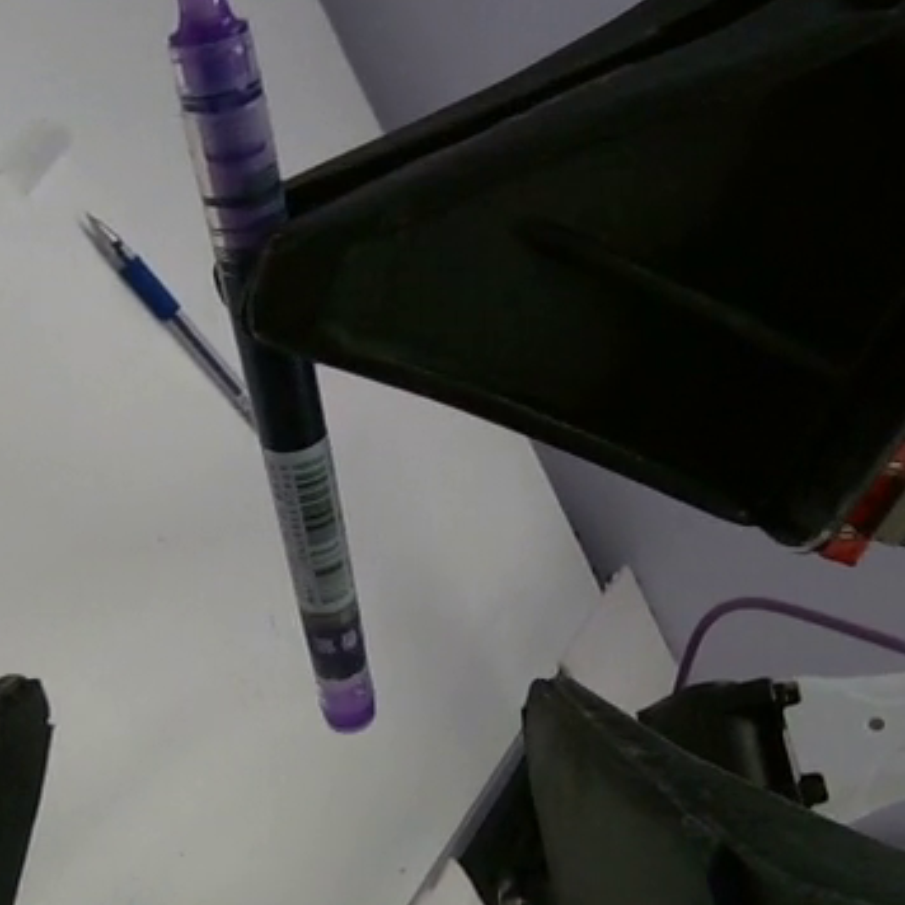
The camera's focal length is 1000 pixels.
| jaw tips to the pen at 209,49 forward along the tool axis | 2.4 centimetres |
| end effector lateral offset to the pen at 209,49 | left 0.6 centimetres |
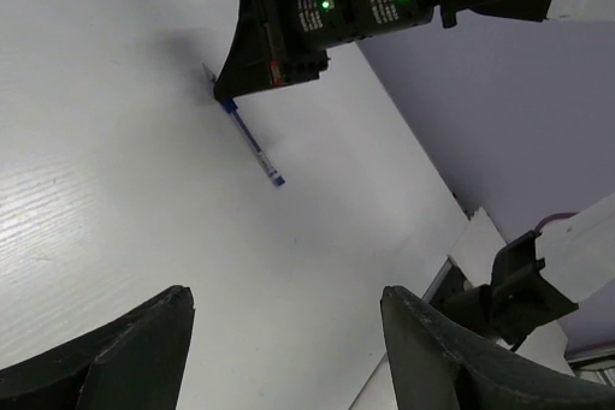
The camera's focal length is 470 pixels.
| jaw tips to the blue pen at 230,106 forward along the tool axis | 29.8 centimetres |
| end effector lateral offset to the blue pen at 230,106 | left 6.3 centimetres |
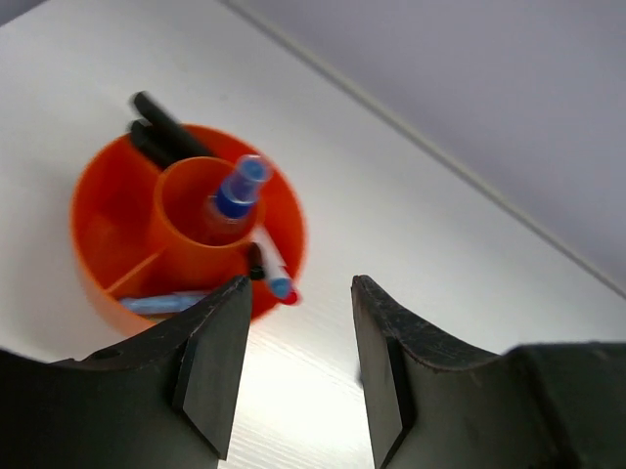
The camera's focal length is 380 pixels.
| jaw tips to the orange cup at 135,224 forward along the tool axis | 12.1 centimetres |
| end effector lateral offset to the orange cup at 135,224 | left 13.8 centimetres |
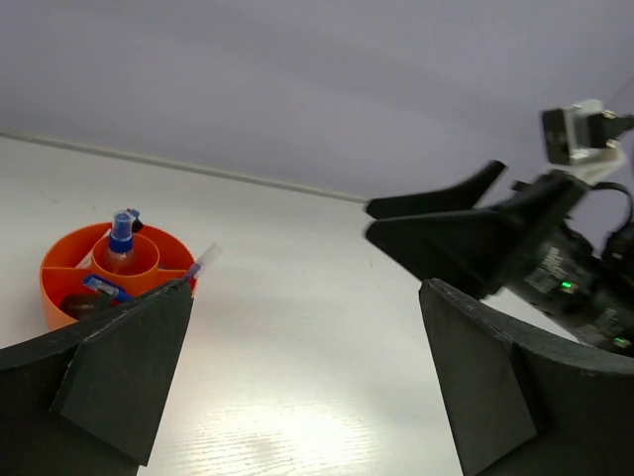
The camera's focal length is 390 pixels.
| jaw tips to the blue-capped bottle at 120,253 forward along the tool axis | 15.4 centimetres |
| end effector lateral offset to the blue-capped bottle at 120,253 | left 19.3 centimetres |
